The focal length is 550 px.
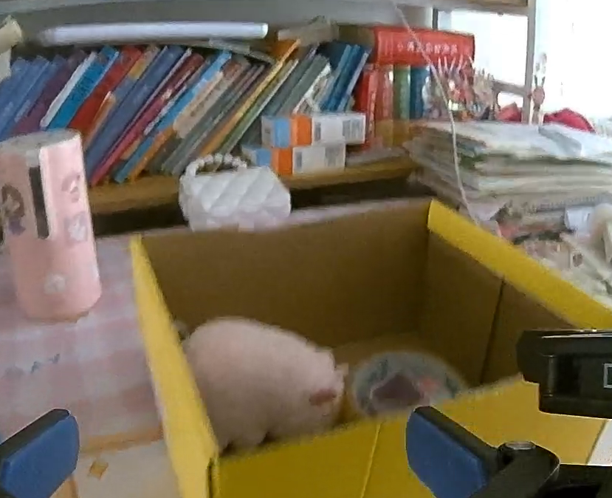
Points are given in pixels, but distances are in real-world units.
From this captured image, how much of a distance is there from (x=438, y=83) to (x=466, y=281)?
53.2cm

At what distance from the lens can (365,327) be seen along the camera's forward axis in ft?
1.494

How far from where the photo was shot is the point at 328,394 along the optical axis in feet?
1.056

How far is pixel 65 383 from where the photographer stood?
1.266 feet

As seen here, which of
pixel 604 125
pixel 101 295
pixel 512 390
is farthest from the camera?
pixel 604 125

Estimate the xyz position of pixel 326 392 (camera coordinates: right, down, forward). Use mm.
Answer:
(13, 85, 322)

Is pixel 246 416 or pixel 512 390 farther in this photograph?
pixel 246 416

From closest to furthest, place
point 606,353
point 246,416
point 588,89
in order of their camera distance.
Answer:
point 606,353 → point 246,416 → point 588,89

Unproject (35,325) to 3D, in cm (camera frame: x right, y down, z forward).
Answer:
(-24.6, 6.9, 45.9)

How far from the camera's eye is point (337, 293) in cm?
43.1

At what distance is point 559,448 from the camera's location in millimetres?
272

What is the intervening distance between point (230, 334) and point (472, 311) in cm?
18.6

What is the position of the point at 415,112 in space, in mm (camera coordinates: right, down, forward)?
(201, -246, 966)

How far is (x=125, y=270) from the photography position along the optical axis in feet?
1.882

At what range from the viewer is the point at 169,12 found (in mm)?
737

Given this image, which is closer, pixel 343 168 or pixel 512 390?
pixel 512 390

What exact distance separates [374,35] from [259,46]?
204mm

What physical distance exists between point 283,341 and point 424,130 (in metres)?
0.542

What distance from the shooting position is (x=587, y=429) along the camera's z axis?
0.278 m

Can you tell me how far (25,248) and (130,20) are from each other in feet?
1.385

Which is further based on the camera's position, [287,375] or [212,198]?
[212,198]

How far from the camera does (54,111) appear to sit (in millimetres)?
655

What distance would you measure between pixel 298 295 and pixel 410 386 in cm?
12.1
